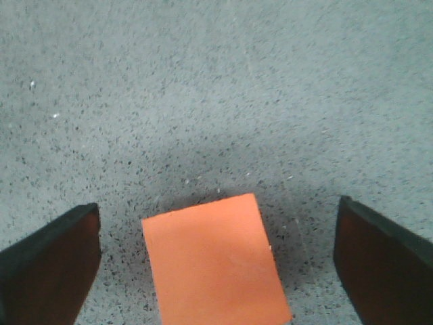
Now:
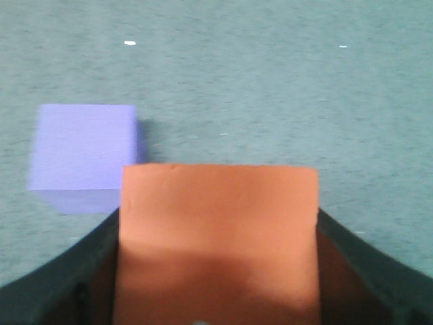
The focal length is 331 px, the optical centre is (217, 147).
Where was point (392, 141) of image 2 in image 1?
[259, 95]
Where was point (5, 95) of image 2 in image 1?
out of view
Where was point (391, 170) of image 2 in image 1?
[258, 128]
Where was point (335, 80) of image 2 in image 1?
[194, 34]
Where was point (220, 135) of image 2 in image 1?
[50, 116]
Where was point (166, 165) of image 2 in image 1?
moved
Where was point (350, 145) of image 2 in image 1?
[212, 106]
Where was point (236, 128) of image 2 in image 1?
[70, 106]
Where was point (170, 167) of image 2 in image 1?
moved
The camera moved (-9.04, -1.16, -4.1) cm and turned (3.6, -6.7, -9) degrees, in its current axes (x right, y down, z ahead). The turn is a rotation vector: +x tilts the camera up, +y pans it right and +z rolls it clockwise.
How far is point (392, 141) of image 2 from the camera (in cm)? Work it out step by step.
Match in image 1: (259, 95)
Lens distortion: small
Corrected for the turn = (259, 95) rotated by (-3.6, 6.7, 9) degrees = (305, 125)
Shift in x = 305 - 392 = -87 px
Pixels from centre = 305 - 217 = 88 px
Depth = (focal length × move right - pixels from centre × move ahead) / shift = (331 × (-9.04) - 88 × (-4.1)) / (-87) = (-2992.24 - (-360.8)) / (-87) = -2631.44 / (-87) = 30.2 cm
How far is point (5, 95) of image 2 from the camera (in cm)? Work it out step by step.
Match in image 1: out of view, so can't triangulate
Depth by eye ≈ 29.0 cm
